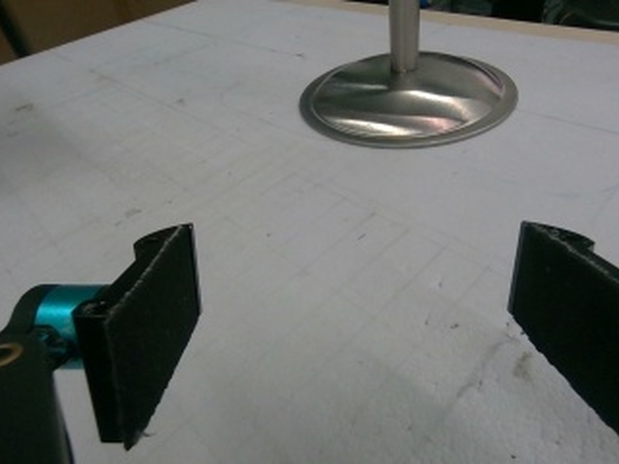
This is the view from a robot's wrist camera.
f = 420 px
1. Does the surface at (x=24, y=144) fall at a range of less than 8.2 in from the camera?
No.
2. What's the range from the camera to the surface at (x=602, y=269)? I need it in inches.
Around 2.9 in.
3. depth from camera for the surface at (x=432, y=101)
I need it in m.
Around 0.267 m.
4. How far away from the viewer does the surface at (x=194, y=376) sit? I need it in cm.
Around 15.1 cm.
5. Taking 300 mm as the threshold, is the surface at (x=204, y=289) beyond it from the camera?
No.
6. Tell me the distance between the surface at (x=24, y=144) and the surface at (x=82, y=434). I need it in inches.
Around 10.6 in.
